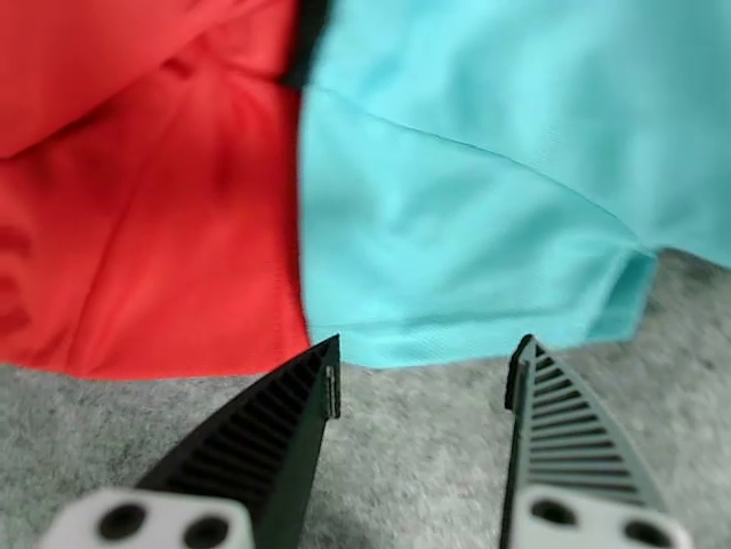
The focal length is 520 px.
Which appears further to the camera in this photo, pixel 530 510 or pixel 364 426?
pixel 364 426

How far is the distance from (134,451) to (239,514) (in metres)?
0.154

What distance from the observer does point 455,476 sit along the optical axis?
0.664ft

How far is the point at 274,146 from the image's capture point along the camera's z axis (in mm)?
189

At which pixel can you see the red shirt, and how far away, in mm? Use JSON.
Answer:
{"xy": [147, 230], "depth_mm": 191}

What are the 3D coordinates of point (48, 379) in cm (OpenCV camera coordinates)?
(-11.8, 4.2, 19.9)

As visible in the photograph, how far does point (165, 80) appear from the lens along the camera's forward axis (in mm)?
186

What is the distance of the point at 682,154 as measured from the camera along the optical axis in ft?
0.619

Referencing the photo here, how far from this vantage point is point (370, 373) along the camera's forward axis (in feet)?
0.661

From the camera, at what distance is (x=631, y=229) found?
18.8 cm

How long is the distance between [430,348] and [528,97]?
9.8 cm

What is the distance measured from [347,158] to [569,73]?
0.086 meters

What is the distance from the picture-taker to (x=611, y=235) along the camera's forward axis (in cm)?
18.6

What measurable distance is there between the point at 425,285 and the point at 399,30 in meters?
0.092

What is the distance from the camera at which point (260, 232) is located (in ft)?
0.628

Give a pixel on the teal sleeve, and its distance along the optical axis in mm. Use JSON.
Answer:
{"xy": [480, 217], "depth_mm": 191}

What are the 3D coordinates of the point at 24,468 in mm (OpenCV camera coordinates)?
(-129, 78, 203)

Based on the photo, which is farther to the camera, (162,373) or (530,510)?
(162,373)
